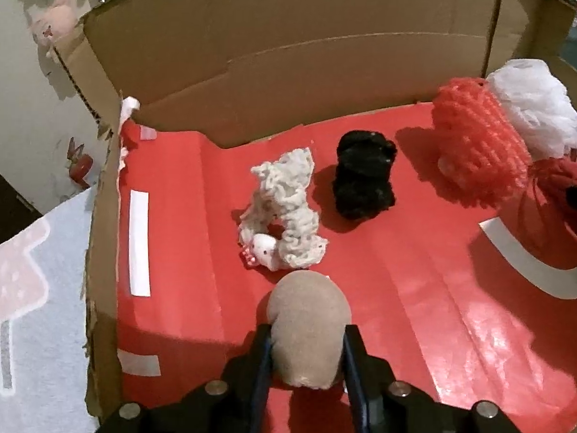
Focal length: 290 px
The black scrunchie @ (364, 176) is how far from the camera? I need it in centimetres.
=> approximately 13.9cm
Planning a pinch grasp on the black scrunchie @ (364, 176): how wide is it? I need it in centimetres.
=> approximately 2.9cm
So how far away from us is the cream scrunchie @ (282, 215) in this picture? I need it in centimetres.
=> approximately 12.7cm
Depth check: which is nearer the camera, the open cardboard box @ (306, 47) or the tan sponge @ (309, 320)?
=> the tan sponge
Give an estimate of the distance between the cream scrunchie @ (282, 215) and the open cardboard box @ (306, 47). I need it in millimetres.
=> approximately 113mm
